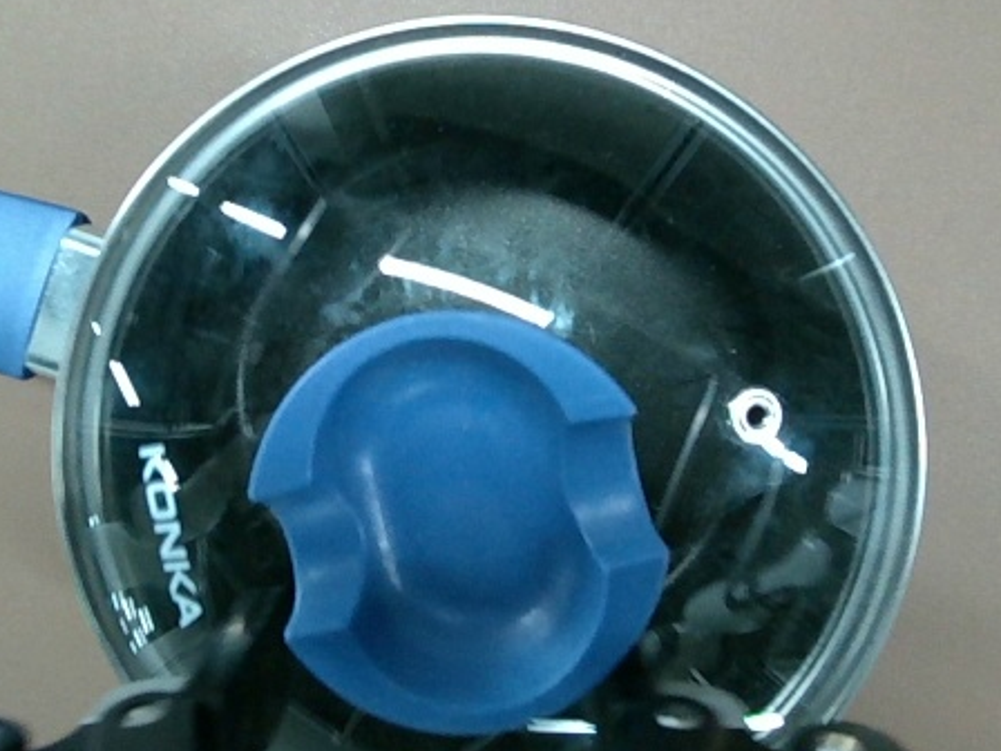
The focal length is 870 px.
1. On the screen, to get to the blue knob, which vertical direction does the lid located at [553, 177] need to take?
down
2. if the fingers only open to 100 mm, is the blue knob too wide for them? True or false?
false
